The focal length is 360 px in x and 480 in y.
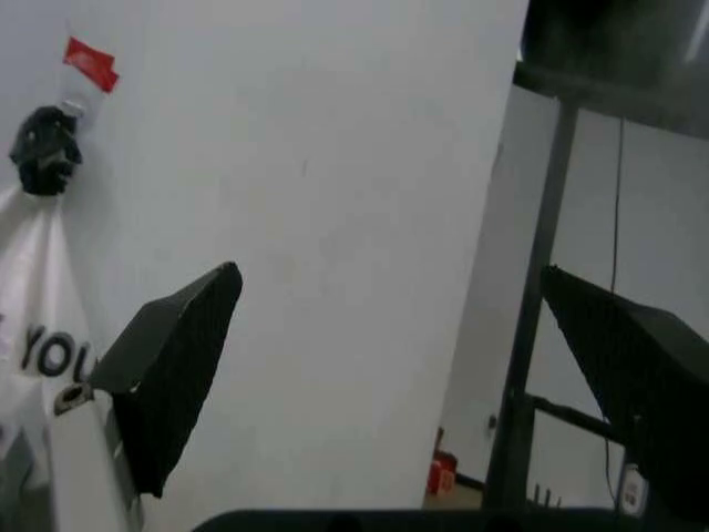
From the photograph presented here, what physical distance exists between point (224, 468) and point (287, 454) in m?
0.073

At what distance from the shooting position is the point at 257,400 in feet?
1.411

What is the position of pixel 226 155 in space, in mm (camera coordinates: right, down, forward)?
(-152, -104, 440)

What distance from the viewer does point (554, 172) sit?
0.898 m

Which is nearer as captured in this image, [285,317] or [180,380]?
[180,380]

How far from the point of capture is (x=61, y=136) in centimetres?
38.1

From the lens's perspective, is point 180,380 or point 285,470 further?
point 285,470

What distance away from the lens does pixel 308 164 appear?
1.501 feet

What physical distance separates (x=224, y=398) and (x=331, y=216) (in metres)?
0.209

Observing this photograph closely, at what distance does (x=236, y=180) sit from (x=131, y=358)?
15.17 inches

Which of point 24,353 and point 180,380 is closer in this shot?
point 180,380

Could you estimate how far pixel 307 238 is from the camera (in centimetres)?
45.2

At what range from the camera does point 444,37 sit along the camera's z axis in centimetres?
50.2

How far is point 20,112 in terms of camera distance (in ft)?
1.317

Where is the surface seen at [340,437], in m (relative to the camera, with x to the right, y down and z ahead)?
(-0.013, 0.155, 0.446)

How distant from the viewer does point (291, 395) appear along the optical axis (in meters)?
0.438

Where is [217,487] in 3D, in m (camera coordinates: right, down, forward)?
(-0.155, 0.189, 0.417)

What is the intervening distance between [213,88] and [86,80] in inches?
5.53

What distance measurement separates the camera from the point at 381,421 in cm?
45.6

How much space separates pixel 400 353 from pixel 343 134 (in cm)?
22.4

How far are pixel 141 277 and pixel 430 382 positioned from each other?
1.201 ft
